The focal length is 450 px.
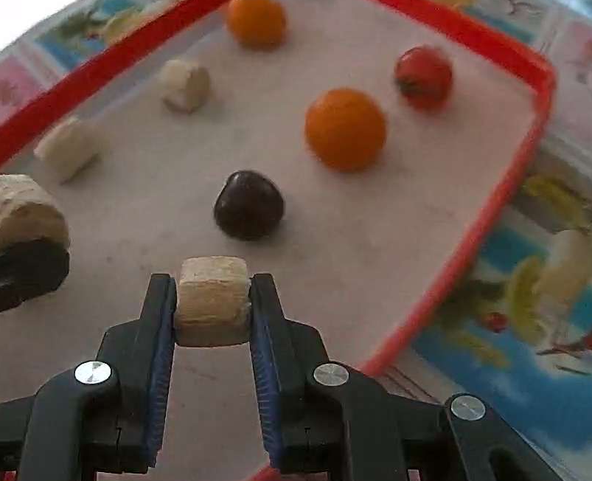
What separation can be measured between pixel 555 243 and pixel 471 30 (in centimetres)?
11.9

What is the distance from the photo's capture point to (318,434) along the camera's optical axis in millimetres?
75

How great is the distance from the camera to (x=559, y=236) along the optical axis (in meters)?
0.184

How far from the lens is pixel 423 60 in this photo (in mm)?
197

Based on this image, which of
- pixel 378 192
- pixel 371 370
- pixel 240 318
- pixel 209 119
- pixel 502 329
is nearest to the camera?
pixel 240 318

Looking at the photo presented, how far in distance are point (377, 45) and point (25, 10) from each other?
212.5cm

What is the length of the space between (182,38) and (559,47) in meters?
0.247

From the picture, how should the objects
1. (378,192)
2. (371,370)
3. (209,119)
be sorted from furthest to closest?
(209,119), (378,192), (371,370)

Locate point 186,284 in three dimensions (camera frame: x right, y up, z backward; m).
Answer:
(-0.027, -0.011, -0.110)

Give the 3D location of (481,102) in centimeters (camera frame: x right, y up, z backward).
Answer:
(10.0, 6.7, -21.7)

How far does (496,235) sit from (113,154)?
185mm

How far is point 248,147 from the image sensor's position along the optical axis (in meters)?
0.210

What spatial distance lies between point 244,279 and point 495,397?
0.368 ft

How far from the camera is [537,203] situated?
19.2cm

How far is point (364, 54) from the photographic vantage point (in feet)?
0.783

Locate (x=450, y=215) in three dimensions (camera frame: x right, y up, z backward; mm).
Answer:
(67, 9, -188)

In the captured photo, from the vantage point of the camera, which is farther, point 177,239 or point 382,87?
point 382,87

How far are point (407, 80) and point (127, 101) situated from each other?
0.148m

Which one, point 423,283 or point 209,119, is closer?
point 423,283

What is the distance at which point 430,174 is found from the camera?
0.652 ft

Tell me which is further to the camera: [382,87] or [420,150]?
[382,87]

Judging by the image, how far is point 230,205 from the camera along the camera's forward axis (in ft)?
0.565

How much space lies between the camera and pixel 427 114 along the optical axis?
215 millimetres
